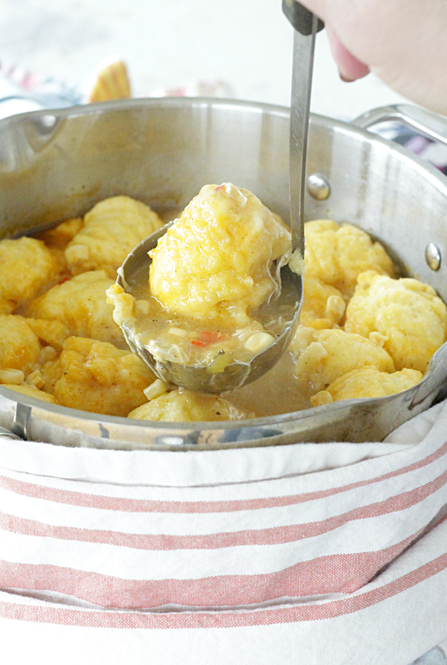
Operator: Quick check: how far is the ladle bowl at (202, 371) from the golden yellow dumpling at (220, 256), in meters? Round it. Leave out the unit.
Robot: 0.06
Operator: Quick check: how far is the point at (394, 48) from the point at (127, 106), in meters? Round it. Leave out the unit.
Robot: 0.26
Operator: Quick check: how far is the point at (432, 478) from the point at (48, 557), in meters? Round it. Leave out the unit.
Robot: 0.18
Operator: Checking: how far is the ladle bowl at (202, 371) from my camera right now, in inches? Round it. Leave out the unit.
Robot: 20
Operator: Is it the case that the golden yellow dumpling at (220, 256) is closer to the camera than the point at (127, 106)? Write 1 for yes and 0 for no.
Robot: 1
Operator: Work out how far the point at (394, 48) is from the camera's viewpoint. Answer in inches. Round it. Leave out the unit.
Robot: 18
